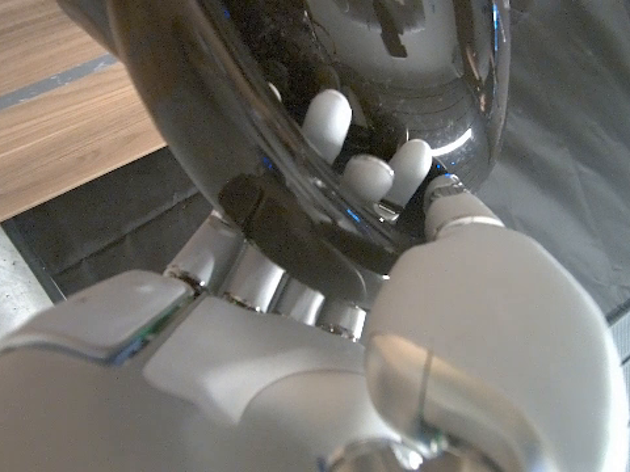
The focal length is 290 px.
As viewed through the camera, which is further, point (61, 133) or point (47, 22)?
point (61, 133)

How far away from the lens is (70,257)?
0.586m

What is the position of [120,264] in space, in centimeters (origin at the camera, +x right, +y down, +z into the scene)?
(-39.2, 5.3, 59.9)

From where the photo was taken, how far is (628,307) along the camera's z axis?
2.513 feet

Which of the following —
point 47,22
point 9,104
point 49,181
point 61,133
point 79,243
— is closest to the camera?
point 47,22

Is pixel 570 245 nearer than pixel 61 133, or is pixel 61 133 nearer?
pixel 61 133

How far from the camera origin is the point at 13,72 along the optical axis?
301mm

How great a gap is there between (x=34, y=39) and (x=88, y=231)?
0.392 meters

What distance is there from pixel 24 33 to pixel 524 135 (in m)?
0.918

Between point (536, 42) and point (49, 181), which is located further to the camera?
point (536, 42)

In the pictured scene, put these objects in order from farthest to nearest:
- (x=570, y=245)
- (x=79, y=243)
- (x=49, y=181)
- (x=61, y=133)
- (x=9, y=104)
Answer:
(x=570, y=245) > (x=79, y=243) > (x=49, y=181) > (x=61, y=133) > (x=9, y=104)

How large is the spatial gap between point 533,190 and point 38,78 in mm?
946

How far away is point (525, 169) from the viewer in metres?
0.732

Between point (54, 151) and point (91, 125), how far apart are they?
0.070 metres

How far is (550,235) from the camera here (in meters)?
0.739

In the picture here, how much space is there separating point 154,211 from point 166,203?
0.090 ft

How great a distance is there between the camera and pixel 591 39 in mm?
773

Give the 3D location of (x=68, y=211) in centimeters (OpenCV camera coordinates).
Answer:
(-47.6, -4.3, 58.2)

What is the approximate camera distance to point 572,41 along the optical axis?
30.09 inches

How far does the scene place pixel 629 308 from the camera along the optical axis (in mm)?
766

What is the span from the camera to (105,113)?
0.418 meters

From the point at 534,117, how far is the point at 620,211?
0.348 meters

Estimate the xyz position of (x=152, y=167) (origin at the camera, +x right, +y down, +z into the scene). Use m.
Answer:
(-0.326, -0.128, 0.604)
